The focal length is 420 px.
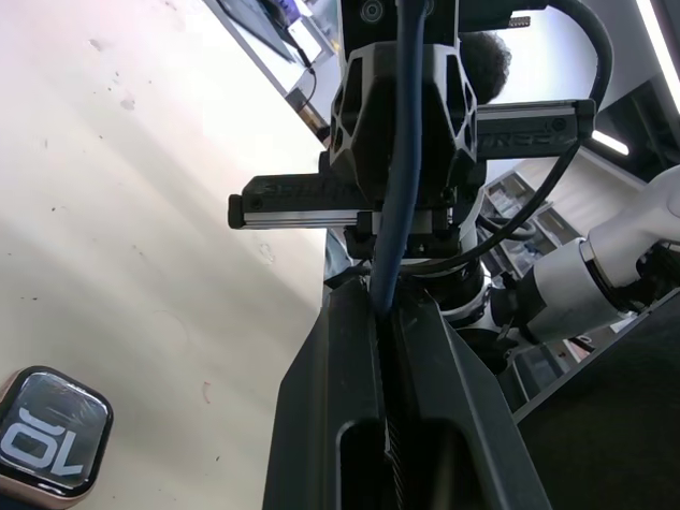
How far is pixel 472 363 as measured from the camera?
67 millimetres

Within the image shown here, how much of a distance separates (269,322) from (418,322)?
0.645 ft

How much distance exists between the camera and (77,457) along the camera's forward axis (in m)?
0.130

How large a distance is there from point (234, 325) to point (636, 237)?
0.260 meters

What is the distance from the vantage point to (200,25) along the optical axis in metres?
0.462

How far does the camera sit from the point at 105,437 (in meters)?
0.140

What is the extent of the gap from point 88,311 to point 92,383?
30 mm

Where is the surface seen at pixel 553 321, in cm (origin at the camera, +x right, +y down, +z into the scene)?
(15.8, 4.9, 30.9)

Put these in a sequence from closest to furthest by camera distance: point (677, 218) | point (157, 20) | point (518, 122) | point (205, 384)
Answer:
point (518, 122) → point (205, 384) → point (677, 218) → point (157, 20)

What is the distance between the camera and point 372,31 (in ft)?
0.432

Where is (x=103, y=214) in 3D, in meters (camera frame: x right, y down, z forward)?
(-0.113, -0.019, 0.199)

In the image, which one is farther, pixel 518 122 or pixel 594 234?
pixel 594 234

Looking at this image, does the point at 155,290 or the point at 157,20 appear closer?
the point at 155,290

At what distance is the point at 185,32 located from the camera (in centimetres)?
41.5

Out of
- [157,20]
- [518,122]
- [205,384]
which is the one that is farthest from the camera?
[157,20]

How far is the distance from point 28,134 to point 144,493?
0.530 feet

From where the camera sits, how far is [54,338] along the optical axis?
148 mm

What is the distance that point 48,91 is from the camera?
0.696 ft

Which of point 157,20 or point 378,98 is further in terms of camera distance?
point 157,20

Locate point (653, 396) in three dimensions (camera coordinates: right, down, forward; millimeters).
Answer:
(147, 67, 195)

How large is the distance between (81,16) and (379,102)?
0.294 m

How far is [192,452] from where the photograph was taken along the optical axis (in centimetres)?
16.8

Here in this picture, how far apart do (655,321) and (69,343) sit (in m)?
0.277
